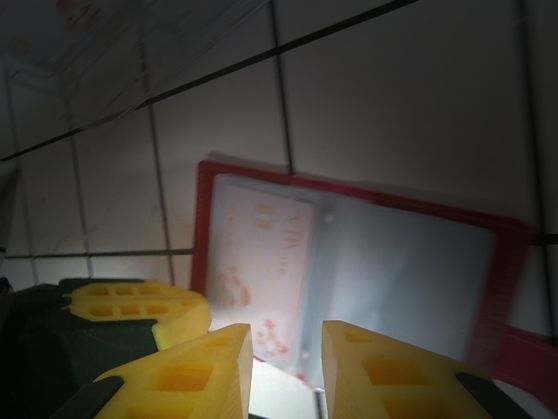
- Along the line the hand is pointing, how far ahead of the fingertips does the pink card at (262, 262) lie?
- 3.2 inches or so.
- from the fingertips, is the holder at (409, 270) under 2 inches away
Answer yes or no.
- no
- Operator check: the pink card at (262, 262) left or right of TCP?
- Hmm, left.
